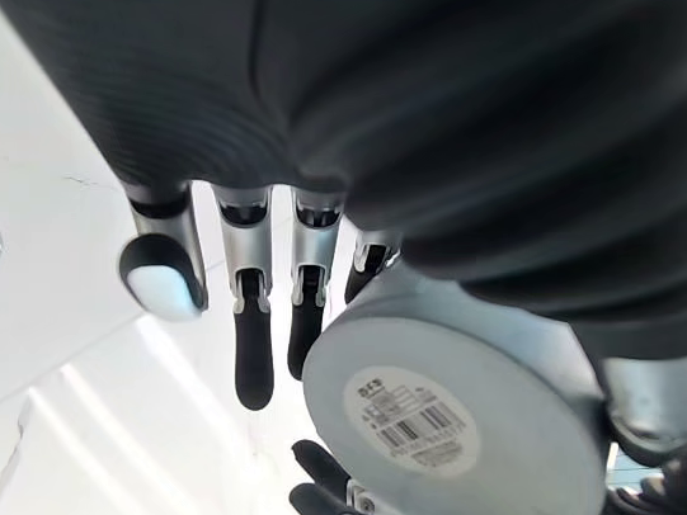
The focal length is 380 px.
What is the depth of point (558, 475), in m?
0.099
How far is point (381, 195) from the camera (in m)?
0.060
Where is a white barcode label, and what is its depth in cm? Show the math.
Location: (408, 416)
Edges: (349, 384), (476, 457)
Apparent size = sqrt((476 - 349)^2 + (457 - 384)^2) = 146 px
Actual size: about 4.1 cm
Distance = focal length * actual size / apparent size = 380 * 4.1 / 146 = 10.7 cm
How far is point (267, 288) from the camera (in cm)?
15.1
